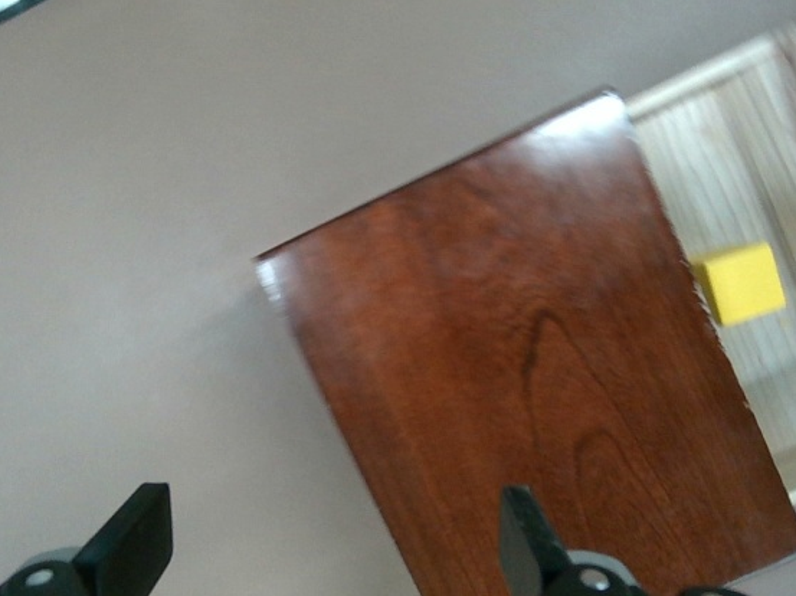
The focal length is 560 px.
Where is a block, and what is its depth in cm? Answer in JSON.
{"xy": [743, 284], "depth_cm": 44.3}
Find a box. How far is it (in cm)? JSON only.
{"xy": [524, 357], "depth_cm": 37.3}
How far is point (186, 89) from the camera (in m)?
0.574
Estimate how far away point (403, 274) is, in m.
0.371
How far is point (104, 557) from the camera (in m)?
0.114
